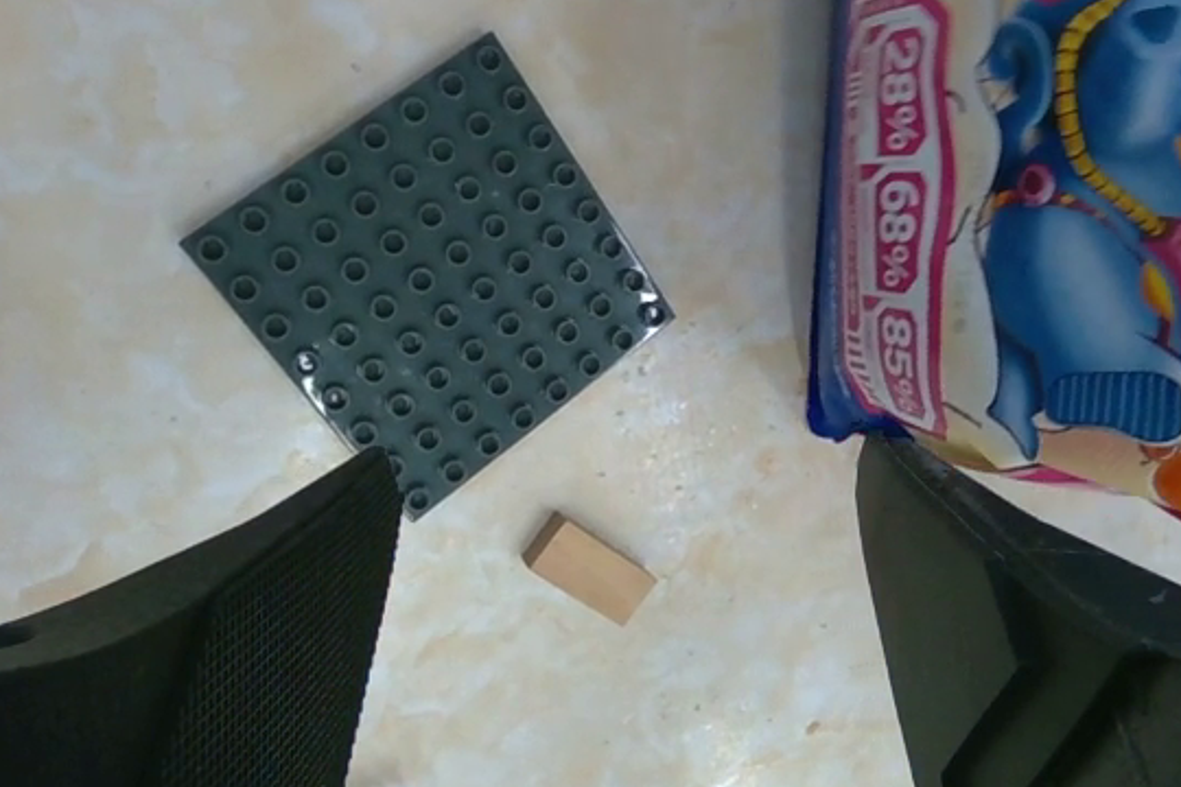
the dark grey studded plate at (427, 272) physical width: 12.5 centimeters
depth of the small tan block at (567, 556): 37.1 centimeters
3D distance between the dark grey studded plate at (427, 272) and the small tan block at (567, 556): 12.4 centimeters
